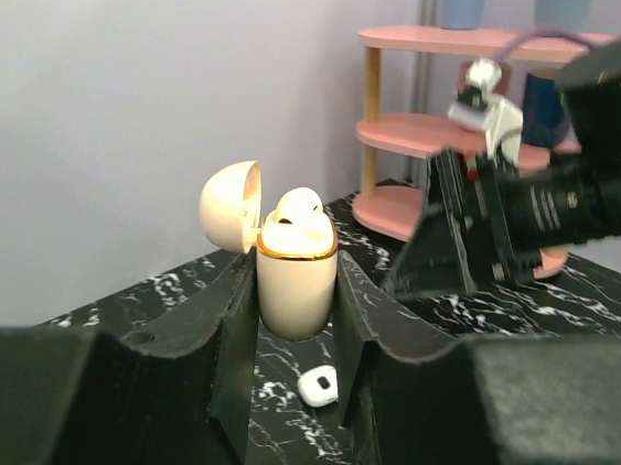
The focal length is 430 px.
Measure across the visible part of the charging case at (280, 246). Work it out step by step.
Actual size ~ 5.3 cm
Edges: (228, 166), (328, 319)
Apparent size = sqrt((328 - 228)**2 + (319 - 166)**2) = 183 px
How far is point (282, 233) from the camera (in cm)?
11.4
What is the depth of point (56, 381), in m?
0.032
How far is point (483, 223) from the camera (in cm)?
30.1
